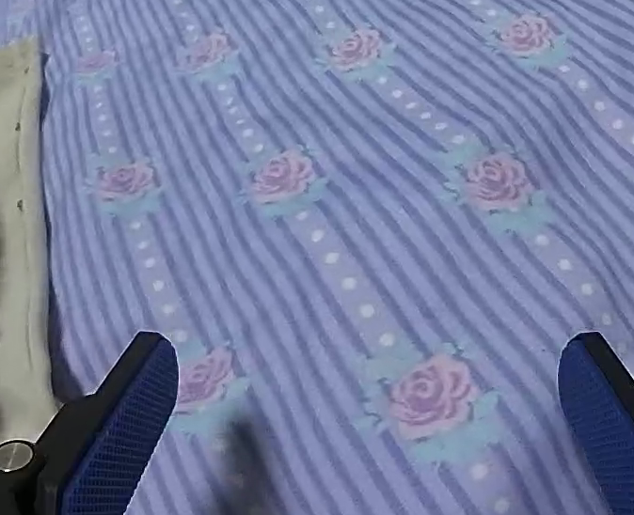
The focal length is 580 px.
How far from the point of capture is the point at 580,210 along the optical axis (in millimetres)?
150

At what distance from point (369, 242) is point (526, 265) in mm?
43

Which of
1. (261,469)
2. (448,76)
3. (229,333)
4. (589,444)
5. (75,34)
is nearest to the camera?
(589,444)

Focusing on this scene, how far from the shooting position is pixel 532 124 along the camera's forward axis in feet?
0.547

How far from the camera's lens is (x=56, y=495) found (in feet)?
0.235

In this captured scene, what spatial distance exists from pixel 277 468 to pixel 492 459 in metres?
0.051

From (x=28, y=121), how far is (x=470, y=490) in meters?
0.233

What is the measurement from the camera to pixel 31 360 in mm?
169

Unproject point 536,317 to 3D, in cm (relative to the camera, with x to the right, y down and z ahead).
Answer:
(5.4, 1.6, 13.8)

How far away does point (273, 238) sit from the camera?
0.171 metres

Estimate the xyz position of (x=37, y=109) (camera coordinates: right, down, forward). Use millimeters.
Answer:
(-132, -65, 244)

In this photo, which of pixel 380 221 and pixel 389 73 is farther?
pixel 389 73

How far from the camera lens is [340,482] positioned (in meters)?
0.129

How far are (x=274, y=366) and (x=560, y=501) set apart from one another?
7.8 cm

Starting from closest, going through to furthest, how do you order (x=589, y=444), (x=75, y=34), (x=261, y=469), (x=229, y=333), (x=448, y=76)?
(x=589, y=444), (x=261, y=469), (x=229, y=333), (x=448, y=76), (x=75, y=34)

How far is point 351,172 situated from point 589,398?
10.2 centimetres

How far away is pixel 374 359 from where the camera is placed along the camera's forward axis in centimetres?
14.3

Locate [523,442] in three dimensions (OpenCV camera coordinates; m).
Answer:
(0.046, 0.044, 0.124)

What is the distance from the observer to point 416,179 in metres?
0.167

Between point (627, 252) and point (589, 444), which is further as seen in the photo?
point (627, 252)

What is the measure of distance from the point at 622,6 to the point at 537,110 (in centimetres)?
6.6

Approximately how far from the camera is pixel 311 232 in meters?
0.168

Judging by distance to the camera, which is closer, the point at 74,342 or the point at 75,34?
the point at 74,342
